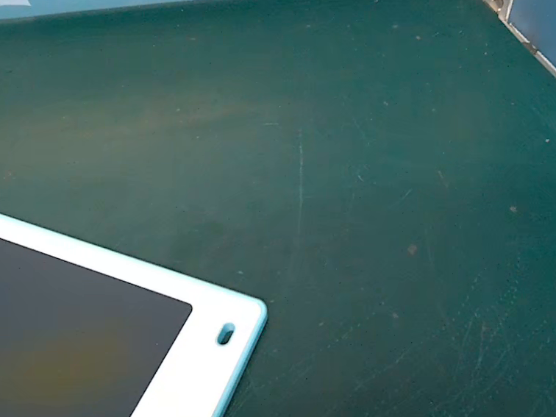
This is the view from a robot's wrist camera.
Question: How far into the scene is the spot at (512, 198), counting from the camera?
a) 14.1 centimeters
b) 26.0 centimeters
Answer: b)

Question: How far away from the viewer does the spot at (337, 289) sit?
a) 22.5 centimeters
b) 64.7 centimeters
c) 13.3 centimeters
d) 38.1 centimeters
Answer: a)

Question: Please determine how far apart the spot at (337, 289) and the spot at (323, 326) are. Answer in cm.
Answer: 1.9 centimeters.

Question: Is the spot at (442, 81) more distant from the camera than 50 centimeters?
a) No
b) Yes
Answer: a)

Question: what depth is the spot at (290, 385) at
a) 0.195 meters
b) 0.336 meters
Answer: a)

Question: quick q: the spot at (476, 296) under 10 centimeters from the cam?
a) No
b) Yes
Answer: a)

